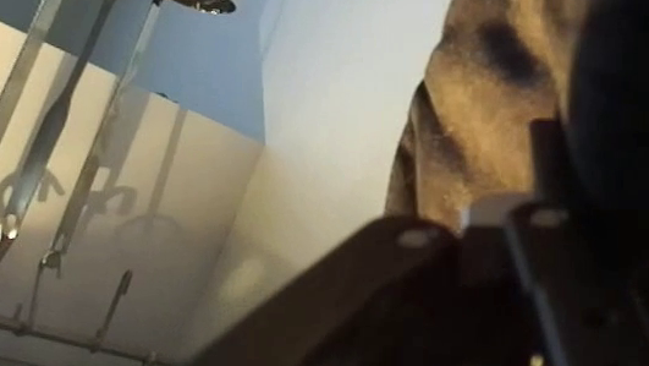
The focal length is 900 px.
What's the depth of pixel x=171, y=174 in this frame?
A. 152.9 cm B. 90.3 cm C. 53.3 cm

B.

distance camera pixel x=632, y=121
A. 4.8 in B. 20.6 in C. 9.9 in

A.

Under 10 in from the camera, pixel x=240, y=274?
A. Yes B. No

B.

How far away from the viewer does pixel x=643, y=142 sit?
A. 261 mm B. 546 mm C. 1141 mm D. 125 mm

D.

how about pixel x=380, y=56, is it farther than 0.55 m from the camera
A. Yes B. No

A.

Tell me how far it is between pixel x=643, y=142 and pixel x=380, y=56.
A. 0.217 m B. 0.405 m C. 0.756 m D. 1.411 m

C.

